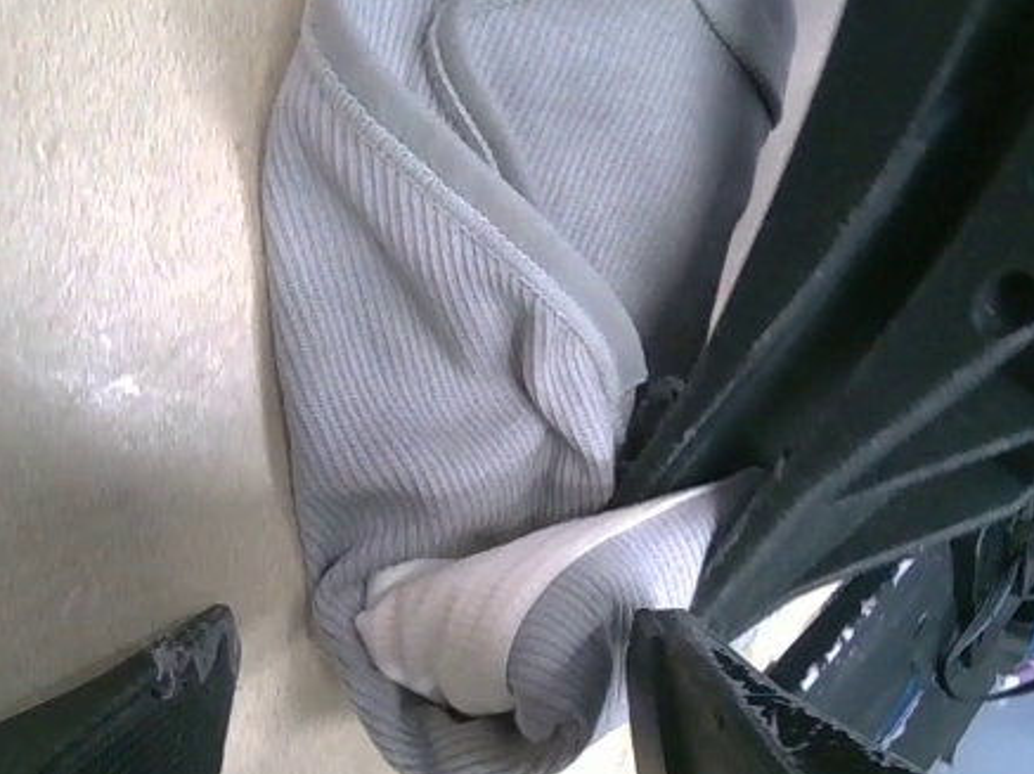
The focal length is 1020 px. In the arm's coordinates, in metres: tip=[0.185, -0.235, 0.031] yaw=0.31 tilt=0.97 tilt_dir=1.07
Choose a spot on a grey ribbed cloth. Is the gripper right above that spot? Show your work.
Grey ribbed cloth: pixel (528, 105)
Going straight down, the gripper lands at: (451, 631)
Error right in the picture: about 0.029 m
Error up in the picture: about 0.077 m
Picture right, in the arm's axes = (cos(yaw), sin(yaw)) = (cos(0.31), sin(0.31)) = (0.952, 0.305)
Picture up, in the arm's axes = (-sin(yaw), cos(yaw)) = (-0.305, 0.952)
Move = error right * picture right + error up * picture up = 0.029 * (0.952, 0.305) + 0.077 * (-0.305, 0.952) = (0.004, 0.082) m
Goal = tip + move = (0.185, -0.235) + (0.004, 0.082) = (0.189, -0.153) m
Length of the move = sqrt(0.004^2 + 0.082^2) = 0.082 m
Lined up (within 0.02 m)? 0.082 >= 0.02, so no
